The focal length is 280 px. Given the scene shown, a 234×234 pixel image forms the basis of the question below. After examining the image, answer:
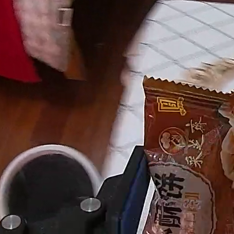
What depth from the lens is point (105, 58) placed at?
109.7 centimetres

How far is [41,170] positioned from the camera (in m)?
0.664

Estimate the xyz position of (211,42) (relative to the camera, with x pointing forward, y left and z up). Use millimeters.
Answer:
(459, -168, 134)

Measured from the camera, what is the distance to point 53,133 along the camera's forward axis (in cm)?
95.9

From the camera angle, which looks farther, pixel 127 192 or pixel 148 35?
pixel 148 35

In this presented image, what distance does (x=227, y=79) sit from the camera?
41.3 cm

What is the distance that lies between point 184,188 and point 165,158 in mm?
14

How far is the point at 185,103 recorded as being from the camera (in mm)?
115

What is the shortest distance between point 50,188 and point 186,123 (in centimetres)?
67.2

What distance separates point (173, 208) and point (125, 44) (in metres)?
1.067

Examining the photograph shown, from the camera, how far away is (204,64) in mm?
436

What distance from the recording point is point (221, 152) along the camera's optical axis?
0.103 meters

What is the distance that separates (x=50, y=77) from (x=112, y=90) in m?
0.282

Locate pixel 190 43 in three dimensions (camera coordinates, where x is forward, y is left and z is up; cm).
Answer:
(46.8, -13.0, 13.3)

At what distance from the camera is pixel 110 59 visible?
1088mm

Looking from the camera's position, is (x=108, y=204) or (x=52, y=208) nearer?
(x=108, y=204)

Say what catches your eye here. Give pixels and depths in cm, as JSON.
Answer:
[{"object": "dark liner", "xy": [46, 180], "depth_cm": 69.5}, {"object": "table", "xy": [194, 28], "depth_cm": 48.7}, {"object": "brown snack wrapper", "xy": [194, 171], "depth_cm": 10.4}]
